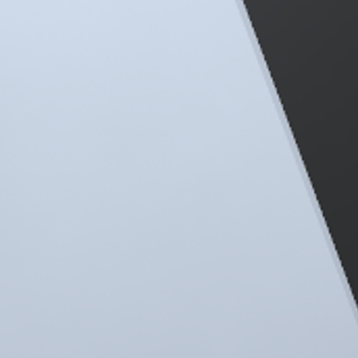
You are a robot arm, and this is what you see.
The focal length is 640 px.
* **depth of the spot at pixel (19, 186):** 17 cm
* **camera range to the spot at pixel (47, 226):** 17 cm
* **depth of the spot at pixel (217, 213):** 18 cm
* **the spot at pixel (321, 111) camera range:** 108 cm
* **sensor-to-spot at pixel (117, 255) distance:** 18 cm
